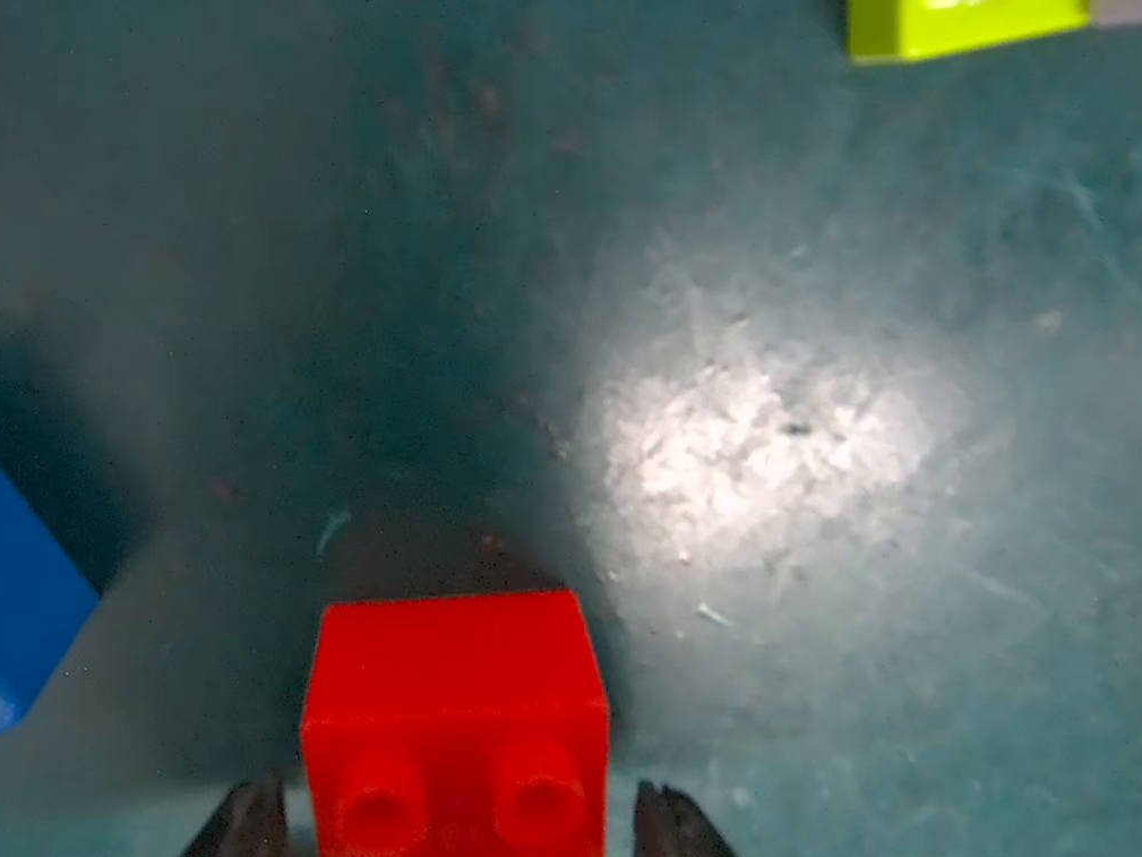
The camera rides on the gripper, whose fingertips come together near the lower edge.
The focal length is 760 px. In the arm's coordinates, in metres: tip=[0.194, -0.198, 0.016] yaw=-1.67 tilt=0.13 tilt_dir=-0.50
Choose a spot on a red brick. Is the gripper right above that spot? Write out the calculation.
Red brick: at (455, 779)
Where the gripper would land: (463, 836)
Gap right in the image ≈ -0.001 m
Gap up in the image ≈ 0.021 m
Image right, in the arm's axes = (cos(yaw), sin(yaw)) = (cos(-1.67), sin(-1.67)) = (-0.099, -0.995)
Image up, in the arm's axes = (-sin(yaw), cos(yaw)) = (0.995, -0.099)
Move = gap right * image right + gap up * image up = -0.001 * (-0.099, -0.995) + 0.021 * (0.995, -0.099) = (0.021, -0.001) m
Goal = tip + move = (0.194, -0.198) + (0.021, -0.001) = (0.215, -0.199) m
Distance to move = sqrt(0.021^2 + (-0.001)^2) = 0.021 m
Lined up (within 0.02 m)? 0.021 >= 0.02, so no
